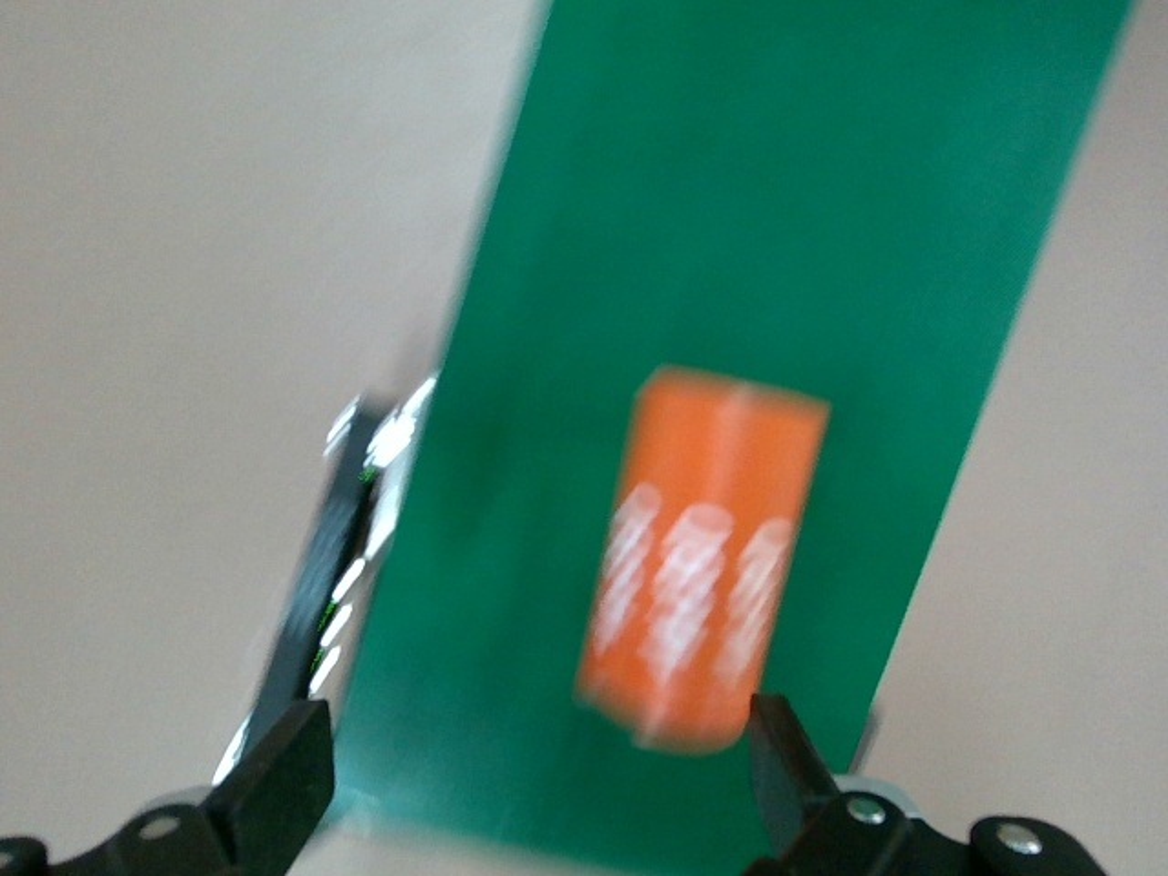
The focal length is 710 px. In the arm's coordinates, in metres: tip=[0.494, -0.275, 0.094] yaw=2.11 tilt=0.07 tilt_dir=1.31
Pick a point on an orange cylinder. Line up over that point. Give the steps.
Orange cylinder: pixel (719, 455)
Spot straight below the gripper: (546, 649)
Error right in the image ≈ 0.043 m
Error up in the image ≈ 0.058 m
Image right, in the arm's axes = (cos(yaw), sin(yaw)) = (cos(2.11), sin(2.11)) = (-0.513, 0.858)
Image up, in the arm's axes = (-sin(yaw), cos(yaw)) = (-0.858, -0.513)
Move = error right · image right + error up · image up = 0.043 · (-0.513, 0.858) + 0.058 · (-0.858, -0.513) = (-0.072, 0.007) m
Target = tip + move = (0.494, -0.275) + (-0.072, 0.007) = (0.422, -0.268) m
Length of the move = √((-0.072)² + 0.007²) = 0.072 m
Lined up to begin with (within 0.02 m)? 0.072 ≥ 0.02, so no
